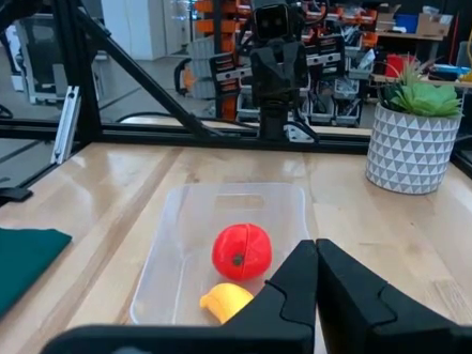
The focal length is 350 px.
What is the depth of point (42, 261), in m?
0.352
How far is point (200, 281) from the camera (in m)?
0.353
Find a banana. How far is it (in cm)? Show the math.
Pixel: (227, 298)
Edges: (212, 313), (238, 286)
Span in the image = sqrt((238 - 212)^2 + (313 - 286)^2) = 37 px
Physical span ≈ 3.2 cm
Depth = focal length * physical span / span in the image = 350 * 3.2 / 37 = 30.3 cm
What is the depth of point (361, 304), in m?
0.065
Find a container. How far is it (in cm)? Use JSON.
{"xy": [163, 283], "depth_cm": 34.7}
